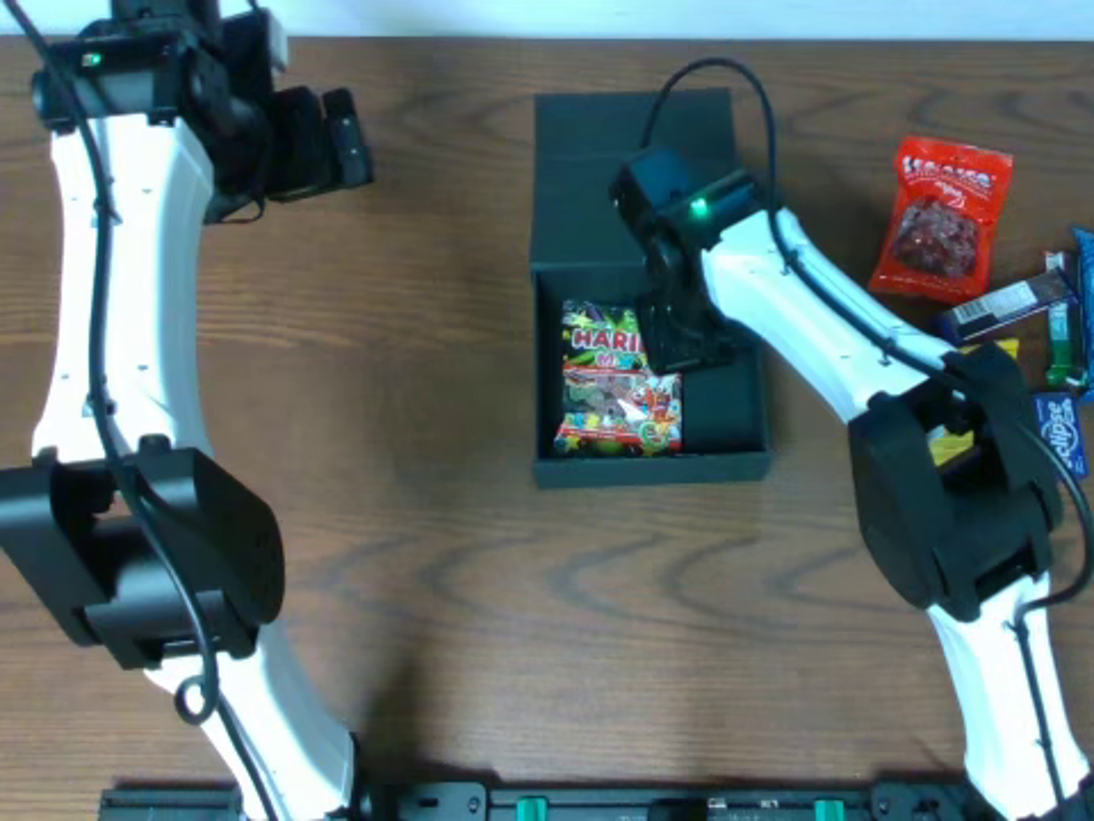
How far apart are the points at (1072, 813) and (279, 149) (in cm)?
67.3
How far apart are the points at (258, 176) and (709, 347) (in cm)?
35.0
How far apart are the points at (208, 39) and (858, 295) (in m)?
0.41
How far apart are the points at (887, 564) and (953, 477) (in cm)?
6.3
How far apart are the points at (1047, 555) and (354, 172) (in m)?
0.51
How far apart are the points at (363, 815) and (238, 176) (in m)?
0.42
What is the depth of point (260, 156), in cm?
66.2
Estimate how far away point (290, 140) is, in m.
0.70
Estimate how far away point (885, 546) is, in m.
0.58
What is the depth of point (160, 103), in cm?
51.5
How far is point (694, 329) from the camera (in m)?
0.79
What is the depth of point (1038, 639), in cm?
60.4
